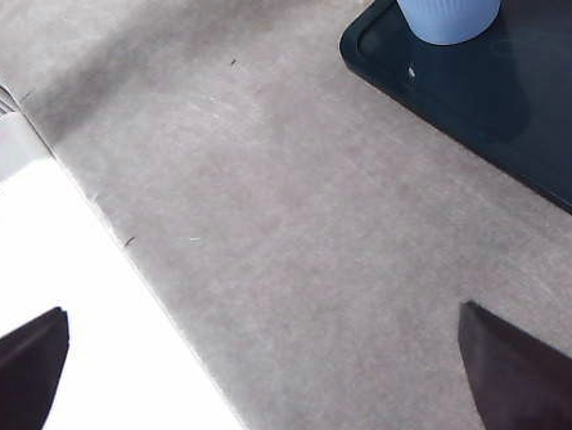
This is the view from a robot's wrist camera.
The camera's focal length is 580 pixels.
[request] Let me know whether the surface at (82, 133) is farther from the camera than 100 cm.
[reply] No.
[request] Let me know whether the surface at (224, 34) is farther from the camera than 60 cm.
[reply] No.
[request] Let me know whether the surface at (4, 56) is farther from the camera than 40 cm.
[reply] Yes.
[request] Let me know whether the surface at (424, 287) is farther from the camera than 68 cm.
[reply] No.
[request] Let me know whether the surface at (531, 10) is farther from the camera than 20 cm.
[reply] Yes.
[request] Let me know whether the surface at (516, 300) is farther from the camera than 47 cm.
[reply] No.
